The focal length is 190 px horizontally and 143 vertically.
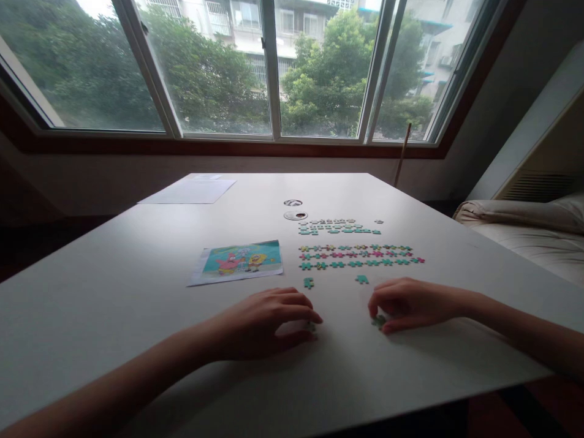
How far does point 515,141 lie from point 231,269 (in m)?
2.129

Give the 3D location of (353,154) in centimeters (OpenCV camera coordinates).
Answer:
(51.8, -72.0, 149.4)

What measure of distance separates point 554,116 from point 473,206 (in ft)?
2.805

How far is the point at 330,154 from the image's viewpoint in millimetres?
1488

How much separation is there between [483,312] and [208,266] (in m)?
0.406

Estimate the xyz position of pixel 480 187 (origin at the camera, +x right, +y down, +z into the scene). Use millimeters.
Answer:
(1697, -377, 1462)

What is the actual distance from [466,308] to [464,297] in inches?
0.56

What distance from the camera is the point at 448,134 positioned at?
155.8 cm

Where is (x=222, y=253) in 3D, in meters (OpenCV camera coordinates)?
(-0.131, 0.089, 0.395)

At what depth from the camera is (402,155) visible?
61.40 inches

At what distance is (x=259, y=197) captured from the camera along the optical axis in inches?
31.28

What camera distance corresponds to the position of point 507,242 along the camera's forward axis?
35.43 inches

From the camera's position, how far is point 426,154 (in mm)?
1598

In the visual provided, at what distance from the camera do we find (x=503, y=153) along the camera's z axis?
48.91 inches

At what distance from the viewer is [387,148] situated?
150.7 centimetres

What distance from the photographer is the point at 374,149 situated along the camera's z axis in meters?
1.487

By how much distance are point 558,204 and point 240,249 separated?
2074 millimetres
